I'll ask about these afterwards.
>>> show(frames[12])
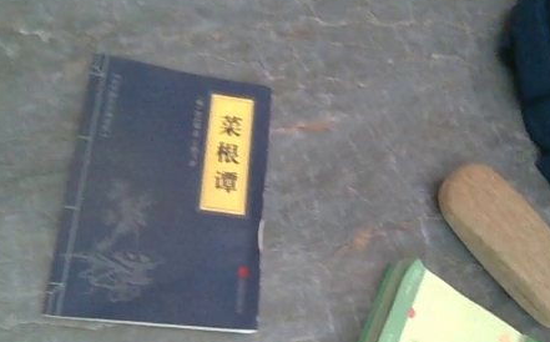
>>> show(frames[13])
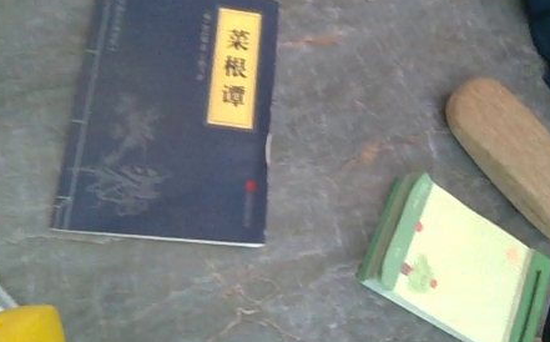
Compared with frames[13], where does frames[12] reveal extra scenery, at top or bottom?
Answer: top
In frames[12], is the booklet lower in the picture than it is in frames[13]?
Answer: yes
